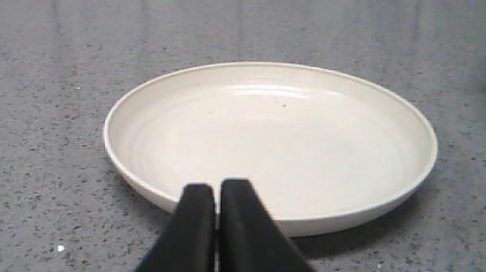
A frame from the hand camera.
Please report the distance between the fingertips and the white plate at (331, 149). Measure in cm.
25.3
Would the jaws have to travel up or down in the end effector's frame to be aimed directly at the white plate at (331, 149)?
down
